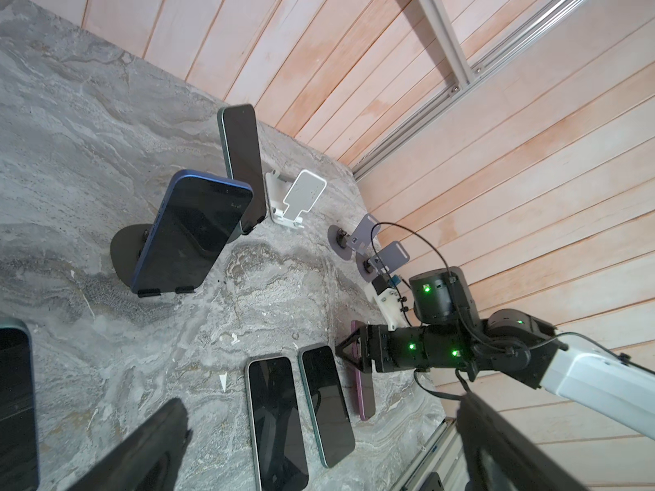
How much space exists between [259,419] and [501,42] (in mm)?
898

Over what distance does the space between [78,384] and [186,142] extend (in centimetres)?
33.9

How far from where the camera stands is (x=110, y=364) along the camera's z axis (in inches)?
9.87

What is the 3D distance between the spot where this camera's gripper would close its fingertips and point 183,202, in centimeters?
19.1

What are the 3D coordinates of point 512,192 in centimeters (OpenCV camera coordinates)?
(45.0, -12.1, 68.5)

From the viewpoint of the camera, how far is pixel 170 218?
0.741 feet

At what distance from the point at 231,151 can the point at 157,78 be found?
25.7 centimetres

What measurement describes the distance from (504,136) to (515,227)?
215 mm

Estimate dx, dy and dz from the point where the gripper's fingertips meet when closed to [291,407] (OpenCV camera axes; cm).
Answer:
(-4.5, 14.7, 26.7)

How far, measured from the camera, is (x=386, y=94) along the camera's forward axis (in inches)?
28.57

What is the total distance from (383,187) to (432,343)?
1.962ft

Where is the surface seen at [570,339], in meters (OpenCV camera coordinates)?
(0.283, 0.103, 0.325)

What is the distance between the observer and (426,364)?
39.1 centimetres

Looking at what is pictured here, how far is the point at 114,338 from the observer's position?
262 mm

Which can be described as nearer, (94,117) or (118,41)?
(94,117)

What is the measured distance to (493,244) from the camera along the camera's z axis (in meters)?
0.702

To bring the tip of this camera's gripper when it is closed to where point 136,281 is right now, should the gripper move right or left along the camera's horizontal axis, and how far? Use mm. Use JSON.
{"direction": "left", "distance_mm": 180}

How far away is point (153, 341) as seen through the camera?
0.285 meters

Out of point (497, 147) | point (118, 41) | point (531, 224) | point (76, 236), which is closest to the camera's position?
point (76, 236)

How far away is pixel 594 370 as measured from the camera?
292 mm

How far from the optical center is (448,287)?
1.187 ft

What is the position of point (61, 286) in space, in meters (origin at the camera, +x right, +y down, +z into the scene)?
(-0.248, 0.035, 0.250)

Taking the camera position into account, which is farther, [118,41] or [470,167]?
[470,167]

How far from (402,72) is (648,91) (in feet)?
1.554

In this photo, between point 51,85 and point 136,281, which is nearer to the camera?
point 136,281

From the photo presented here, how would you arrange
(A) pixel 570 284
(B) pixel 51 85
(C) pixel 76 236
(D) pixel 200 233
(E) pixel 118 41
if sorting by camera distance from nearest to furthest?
(D) pixel 200 233 < (C) pixel 76 236 < (B) pixel 51 85 < (E) pixel 118 41 < (A) pixel 570 284

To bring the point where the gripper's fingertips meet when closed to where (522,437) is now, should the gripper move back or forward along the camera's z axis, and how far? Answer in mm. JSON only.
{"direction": "back", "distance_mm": 21}
